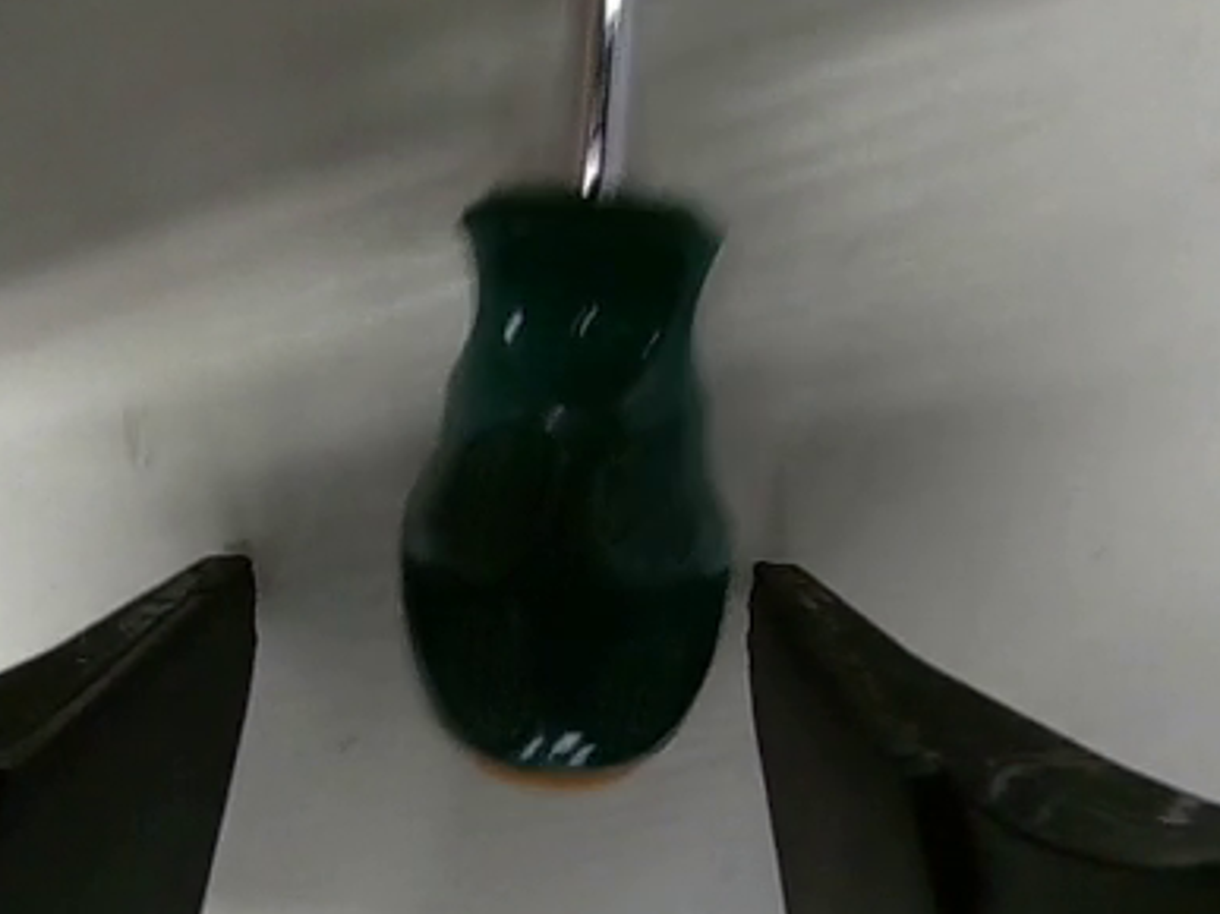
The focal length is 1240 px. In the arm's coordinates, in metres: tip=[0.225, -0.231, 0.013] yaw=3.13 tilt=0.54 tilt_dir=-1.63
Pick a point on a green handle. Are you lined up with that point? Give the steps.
Green handle: pixel (569, 549)
Where the gripper would land: (496, 589)
Error right in the image ≈ 0.007 m
Error up in the image ≈ 0.018 m
Image right, in the arm's axes = (cos(yaw), sin(yaw)) = (cos(3.13), sin(3.13)) = (-1.000, 0.012)
Image up, in the arm's axes = (-sin(yaw), cos(yaw)) = (-0.012, -1.000)
Move = error right × image right + error up × image up = 0.007 × (-1.000, 0.012) + 0.018 × (-0.012, -1.000) = (-0.007, -0.018) m
Target = tip + move = (0.225, -0.231) + (-0.007, -0.018) = (0.218, -0.249) m
Distance to move = √((-0.007)² + (-0.018)²) = 0.019 m
Lined up (within 0.02 m)? 0.019 < 0.02, so yes
